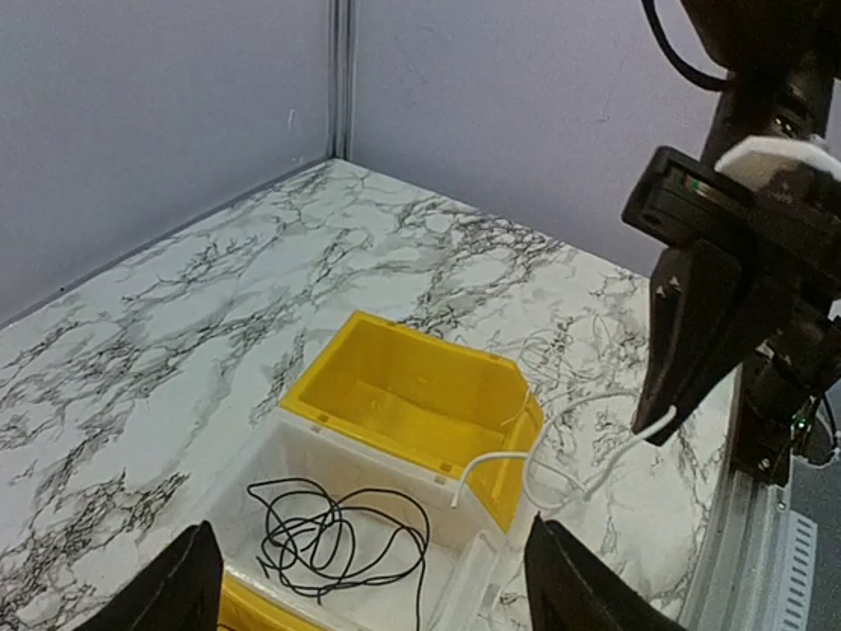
> Along the approach axis only, how far from the fingertips to the yellow bin seen at (437, 404) (m)? Leave out the unit.
0.292
> need to line the fingers up with the yellow bin seen at (437, 404), which way, left or right?
right
